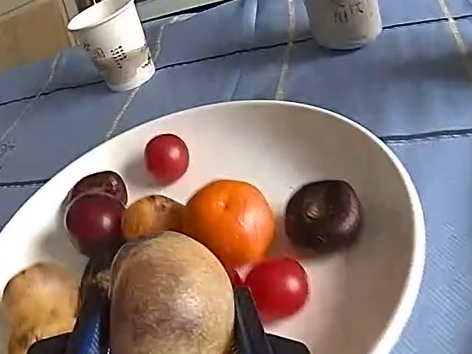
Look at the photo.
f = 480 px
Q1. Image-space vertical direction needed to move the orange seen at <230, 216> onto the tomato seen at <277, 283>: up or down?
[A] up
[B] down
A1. B

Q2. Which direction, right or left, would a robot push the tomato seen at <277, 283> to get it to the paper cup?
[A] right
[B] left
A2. B

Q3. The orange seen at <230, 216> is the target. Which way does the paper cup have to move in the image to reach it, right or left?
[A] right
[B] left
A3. A

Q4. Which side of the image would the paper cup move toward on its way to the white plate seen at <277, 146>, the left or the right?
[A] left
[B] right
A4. B

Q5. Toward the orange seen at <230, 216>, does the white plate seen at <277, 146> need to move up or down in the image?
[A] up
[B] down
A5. B

